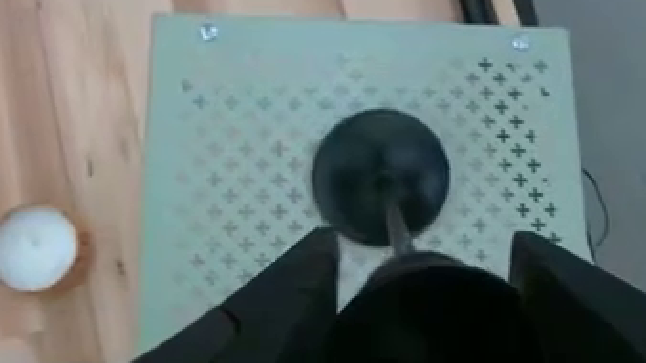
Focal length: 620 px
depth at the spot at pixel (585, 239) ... 32.0 cm.
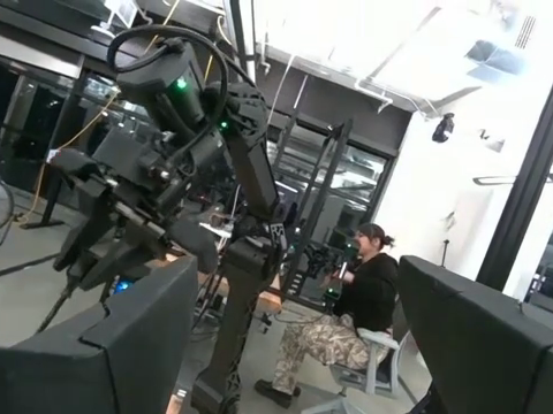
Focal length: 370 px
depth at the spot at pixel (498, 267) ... 61.0 cm.
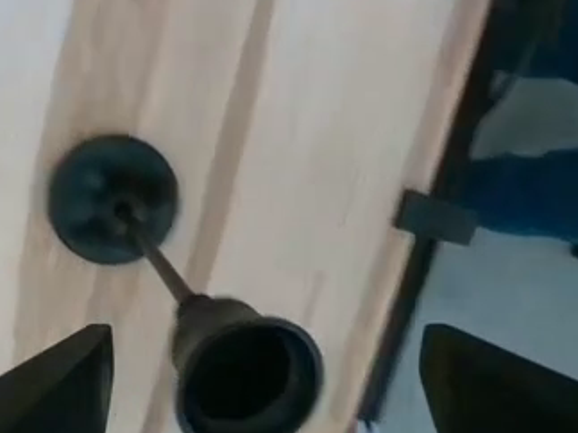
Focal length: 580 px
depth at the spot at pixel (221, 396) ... 11.9 cm.
